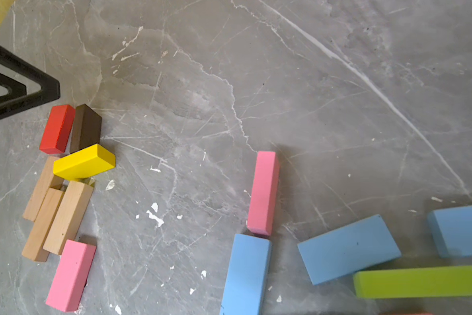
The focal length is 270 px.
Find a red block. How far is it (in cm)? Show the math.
Location: (55, 139)
Edge pixels: (51, 153), (64, 105)
Size in pixels = √((64 - 51)² + (153 - 105)²) = 50 px
Real size ≈ 6.3 cm
Depth = focal length × real size / size in pixels = 270 × 6.3 / 50 = 34.0 cm
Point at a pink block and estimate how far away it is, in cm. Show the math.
Location: (76, 261)
Edge pixels: (56, 271), (85, 281)
Size in pixels = √((85 - 56)² + (281 - 271)²) = 31 px
Real size ≈ 3.2 cm
Depth = focal length × real size / size in pixels = 270 × 3.2 / 31 = 27.9 cm
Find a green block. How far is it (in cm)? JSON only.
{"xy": [437, 280], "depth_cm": 15.6}
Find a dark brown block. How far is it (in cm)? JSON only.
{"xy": [86, 126], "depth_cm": 31.7}
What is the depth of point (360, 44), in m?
0.255
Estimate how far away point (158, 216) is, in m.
0.268
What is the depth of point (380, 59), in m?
0.243
